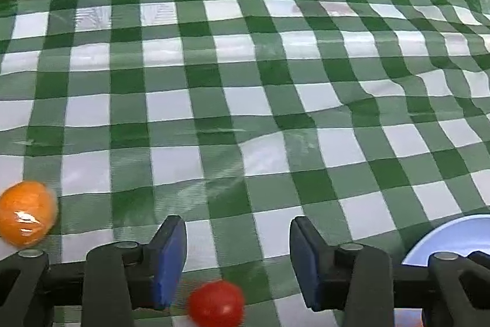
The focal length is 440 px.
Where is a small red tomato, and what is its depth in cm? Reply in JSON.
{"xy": [215, 306], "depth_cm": 21.3}
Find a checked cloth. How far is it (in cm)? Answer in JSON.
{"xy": [252, 81], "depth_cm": 35.0}
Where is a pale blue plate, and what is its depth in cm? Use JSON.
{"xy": [475, 237], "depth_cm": 25.8}
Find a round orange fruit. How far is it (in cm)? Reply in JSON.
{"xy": [24, 213], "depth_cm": 21.5}
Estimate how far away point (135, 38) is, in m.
0.36
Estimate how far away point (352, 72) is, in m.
0.38
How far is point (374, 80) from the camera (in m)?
0.37
